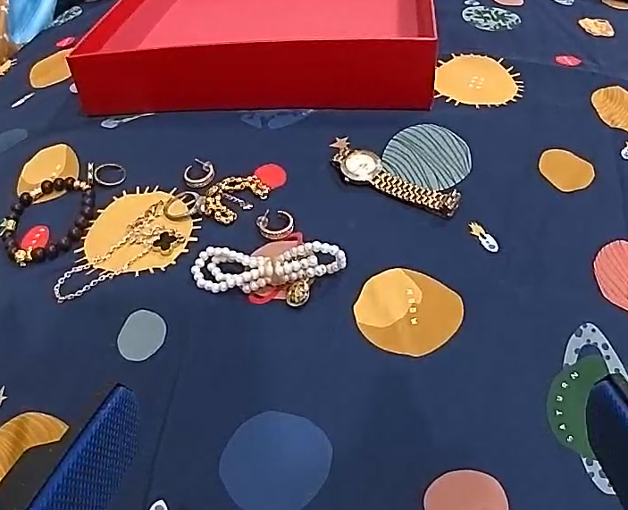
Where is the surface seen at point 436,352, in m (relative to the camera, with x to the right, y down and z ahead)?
(0.050, 0.040, 0.221)

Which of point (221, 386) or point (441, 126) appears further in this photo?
point (441, 126)

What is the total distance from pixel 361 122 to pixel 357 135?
13 mm

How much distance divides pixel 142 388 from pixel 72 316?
5.8cm

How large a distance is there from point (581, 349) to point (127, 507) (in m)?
0.194

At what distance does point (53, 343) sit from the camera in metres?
0.238

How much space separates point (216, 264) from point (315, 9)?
0.287 meters

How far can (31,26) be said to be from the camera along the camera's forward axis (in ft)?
1.642

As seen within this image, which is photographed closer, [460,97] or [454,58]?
[460,97]

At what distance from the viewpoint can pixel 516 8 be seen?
43.8 centimetres

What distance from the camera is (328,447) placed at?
0.199 m

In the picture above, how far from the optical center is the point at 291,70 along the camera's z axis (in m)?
0.317

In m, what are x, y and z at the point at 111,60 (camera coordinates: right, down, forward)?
(-0.132, -0.122, 0.322)

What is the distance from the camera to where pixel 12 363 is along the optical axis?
0.231 m

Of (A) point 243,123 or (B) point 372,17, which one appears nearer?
(A) point 243,123

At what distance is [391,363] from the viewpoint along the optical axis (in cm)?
22.0

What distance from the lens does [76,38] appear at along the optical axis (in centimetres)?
46.8

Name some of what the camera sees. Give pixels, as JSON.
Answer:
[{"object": "box", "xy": [264, 35]}]
